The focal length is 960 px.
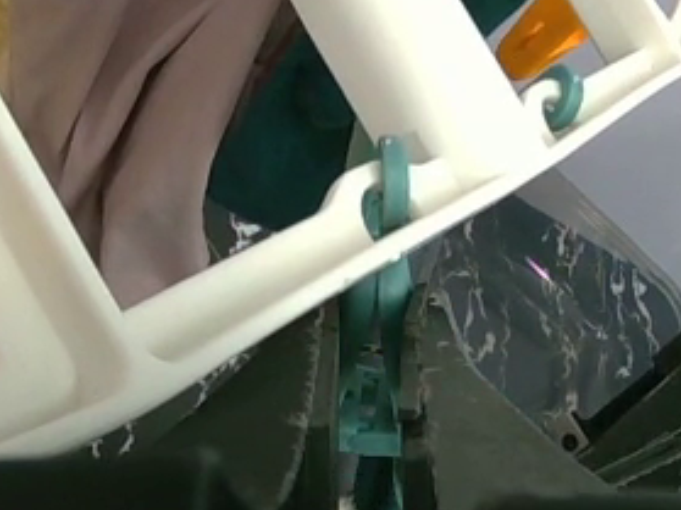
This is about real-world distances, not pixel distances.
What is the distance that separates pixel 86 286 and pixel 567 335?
849 millimetres

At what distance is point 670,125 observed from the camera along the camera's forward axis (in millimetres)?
854

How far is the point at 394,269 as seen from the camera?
0.127m

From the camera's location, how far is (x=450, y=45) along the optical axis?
142 millimetres

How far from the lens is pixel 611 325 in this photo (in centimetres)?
96.5

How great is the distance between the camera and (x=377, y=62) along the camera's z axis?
14.1 centimetres

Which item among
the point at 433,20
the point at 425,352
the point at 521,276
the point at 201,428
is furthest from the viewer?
the point at 521,276

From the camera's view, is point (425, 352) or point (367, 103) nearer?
point (425, 352)

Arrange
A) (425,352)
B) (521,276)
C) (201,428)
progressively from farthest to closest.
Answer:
1. (521,276)
2. (425,352)
3. (201,428)

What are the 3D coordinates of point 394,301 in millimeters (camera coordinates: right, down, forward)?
(7, 6, 130)

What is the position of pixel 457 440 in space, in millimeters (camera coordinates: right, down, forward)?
(11, 17, 88)

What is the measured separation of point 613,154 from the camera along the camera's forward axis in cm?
89.5

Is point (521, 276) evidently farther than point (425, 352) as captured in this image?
Yes

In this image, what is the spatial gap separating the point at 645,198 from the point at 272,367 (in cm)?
90.0

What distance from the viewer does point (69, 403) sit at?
9.9cm

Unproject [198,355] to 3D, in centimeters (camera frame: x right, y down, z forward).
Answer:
(-1.5, 1.1, 10.5)

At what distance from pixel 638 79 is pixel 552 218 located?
0.795m

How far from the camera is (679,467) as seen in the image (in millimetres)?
250

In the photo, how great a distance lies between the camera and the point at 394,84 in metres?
0.140

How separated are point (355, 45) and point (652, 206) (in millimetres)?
873

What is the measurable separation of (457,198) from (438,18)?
2.9 cm
